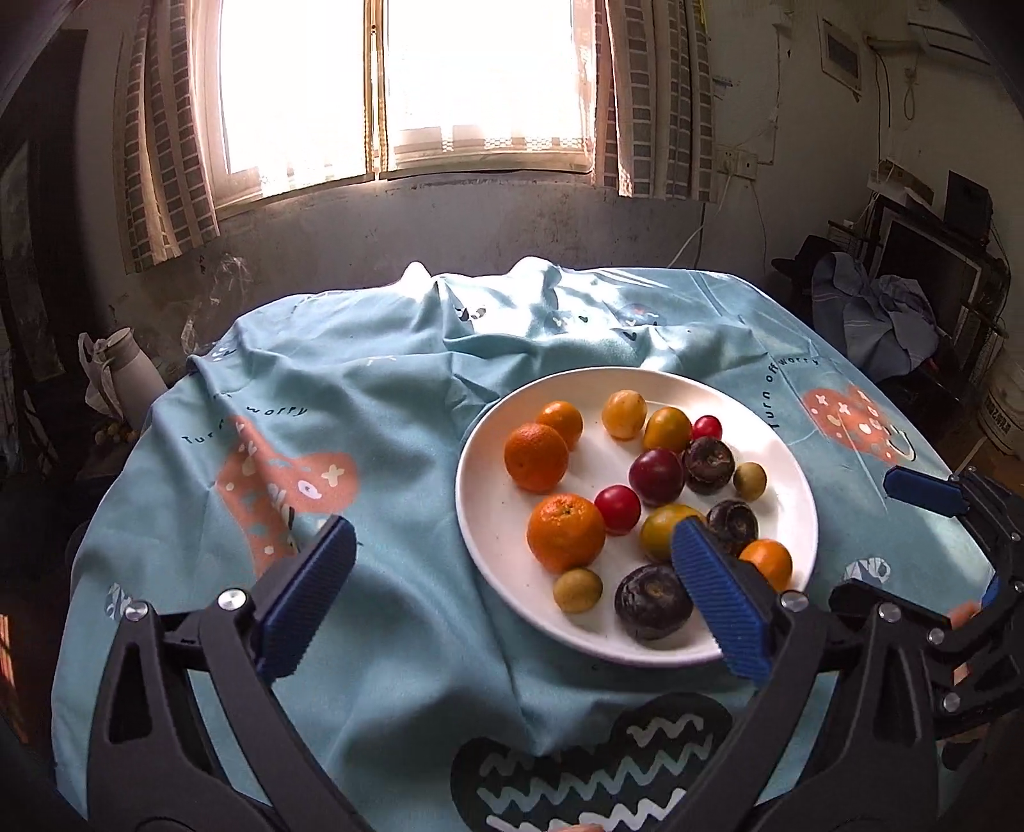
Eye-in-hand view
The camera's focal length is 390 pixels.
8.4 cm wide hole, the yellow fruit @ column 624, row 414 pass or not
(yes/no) Yes
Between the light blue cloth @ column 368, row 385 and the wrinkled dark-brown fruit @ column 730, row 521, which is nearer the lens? The wrinkled dark-brown fruit
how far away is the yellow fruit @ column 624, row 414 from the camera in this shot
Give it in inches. ~11.7 in
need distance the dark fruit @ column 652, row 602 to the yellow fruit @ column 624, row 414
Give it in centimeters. ~15.4 cm
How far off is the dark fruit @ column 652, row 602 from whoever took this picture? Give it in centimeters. ~17.8 cm
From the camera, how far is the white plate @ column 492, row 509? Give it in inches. ~9.7 in
